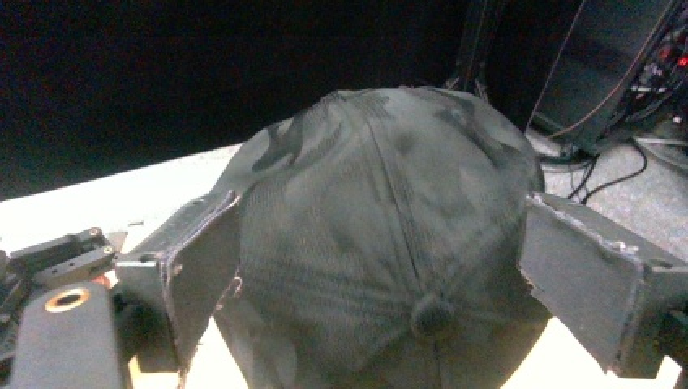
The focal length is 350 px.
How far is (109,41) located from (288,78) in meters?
0.510

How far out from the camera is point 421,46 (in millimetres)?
1303

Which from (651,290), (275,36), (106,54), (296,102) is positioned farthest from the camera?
(296,102)

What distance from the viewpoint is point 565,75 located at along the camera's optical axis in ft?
4.259

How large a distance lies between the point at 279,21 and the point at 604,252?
3.758ft

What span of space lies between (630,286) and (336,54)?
1.243m

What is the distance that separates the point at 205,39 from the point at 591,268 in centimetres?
113.5

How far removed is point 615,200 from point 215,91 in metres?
1.493

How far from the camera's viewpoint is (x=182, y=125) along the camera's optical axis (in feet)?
3.824

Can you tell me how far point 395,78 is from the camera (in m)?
1.360

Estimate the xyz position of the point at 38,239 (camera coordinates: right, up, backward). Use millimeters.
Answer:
(-364, -54, -417)

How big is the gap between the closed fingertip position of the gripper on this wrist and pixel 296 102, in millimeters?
1228

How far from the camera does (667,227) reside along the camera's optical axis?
4.017 feet

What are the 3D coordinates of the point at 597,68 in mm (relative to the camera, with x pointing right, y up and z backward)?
(868, 428, -1194)

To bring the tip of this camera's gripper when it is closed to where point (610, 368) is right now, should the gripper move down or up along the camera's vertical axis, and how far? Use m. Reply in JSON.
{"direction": "down", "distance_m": 0.028}

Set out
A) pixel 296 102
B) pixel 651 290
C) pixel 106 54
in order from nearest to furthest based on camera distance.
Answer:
pixel 651 290 < pixel 106 54 < pixel 296 102

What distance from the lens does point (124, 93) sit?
3.325 feet

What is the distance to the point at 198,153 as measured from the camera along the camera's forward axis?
126.7 centimetres

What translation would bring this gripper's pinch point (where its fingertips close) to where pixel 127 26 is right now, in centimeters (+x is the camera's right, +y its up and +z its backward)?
(-56.5, 43.8, -78.9)

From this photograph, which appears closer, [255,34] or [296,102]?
[255,34]

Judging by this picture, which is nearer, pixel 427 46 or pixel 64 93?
pixel 64 93

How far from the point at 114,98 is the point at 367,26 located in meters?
0.809

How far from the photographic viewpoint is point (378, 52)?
125.8 centimetres

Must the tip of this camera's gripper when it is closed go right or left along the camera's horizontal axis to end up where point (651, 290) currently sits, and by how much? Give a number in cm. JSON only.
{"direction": "right", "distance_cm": 4.4}

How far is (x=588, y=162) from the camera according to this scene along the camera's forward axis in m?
1.468

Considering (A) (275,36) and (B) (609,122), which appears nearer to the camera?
(A) (275,36)

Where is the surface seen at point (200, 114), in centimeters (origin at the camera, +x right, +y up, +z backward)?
(-47.3, 26.4, -116.4)
